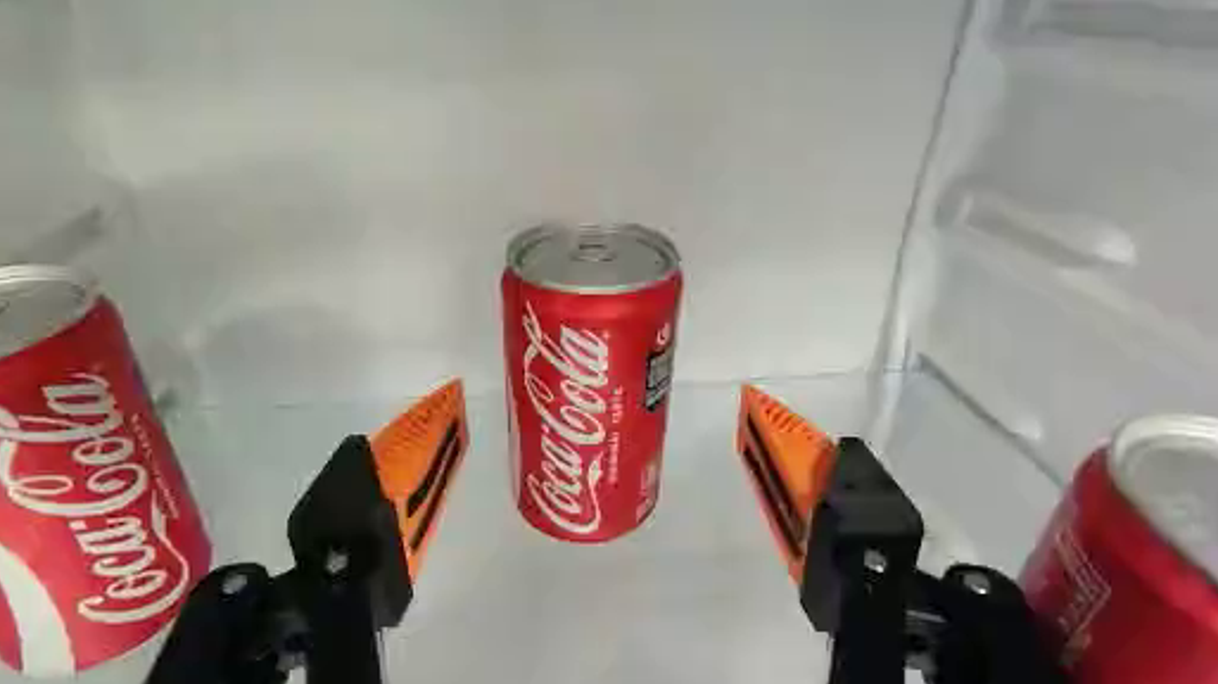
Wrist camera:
Find the true width of the upright red metal can at [590, 385]. Report lengths in cm. Leave out the unit.
Answer:
5.3
From end to end, how long is the upright red metal can at [590, 385] in cm? Leave out the unit.
Answer:
11.0
